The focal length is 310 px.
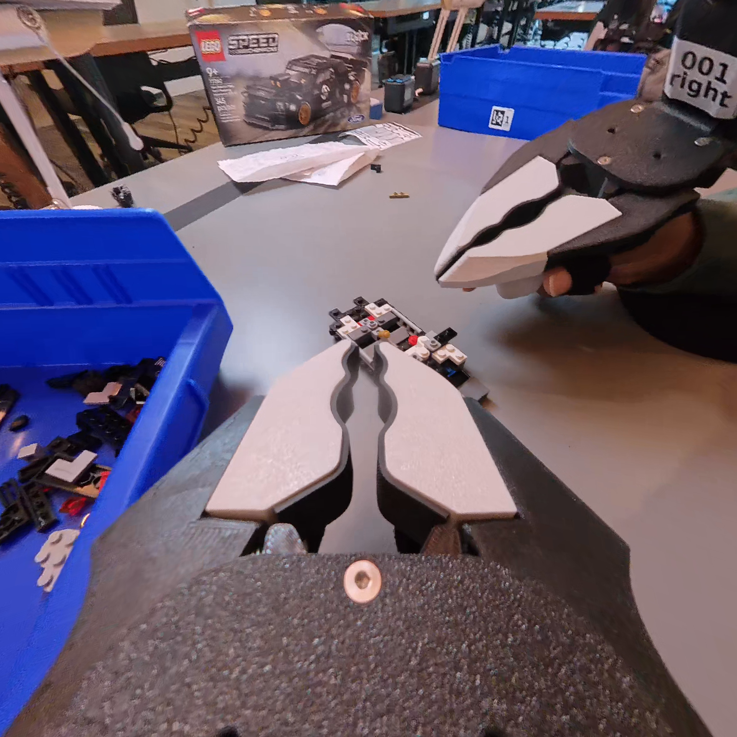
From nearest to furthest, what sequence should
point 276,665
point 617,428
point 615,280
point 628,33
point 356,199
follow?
point 276,665
point 617,428
point 615,280
point 356,199
point 628,33

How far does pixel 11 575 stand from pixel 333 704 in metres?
0.199

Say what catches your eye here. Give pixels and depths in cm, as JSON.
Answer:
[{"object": "toy-car box", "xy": [287, 71], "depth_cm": 47.5}, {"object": "grey table", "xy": [319, 259], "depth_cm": 30.8}]

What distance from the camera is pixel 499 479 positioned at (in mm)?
70

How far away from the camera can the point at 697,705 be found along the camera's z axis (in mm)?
116

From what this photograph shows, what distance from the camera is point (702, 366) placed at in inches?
8.57

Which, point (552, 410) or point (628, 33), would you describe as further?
point (628, 33)

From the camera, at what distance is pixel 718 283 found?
0.218m

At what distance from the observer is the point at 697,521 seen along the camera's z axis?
156 mm

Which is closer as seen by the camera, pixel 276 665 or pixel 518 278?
pixel 276 665

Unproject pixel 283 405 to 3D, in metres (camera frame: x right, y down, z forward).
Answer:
(-0.025, 0.011, 0.090)

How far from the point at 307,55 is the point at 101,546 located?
647 mm

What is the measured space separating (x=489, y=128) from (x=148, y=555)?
2.439ft

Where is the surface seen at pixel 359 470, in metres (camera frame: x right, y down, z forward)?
(-0.005, 0.058, 0.175)

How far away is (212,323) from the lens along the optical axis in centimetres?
18.2

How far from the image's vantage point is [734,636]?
12.8 cm

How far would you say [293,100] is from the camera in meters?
0.506

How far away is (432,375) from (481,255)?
4.02 inches
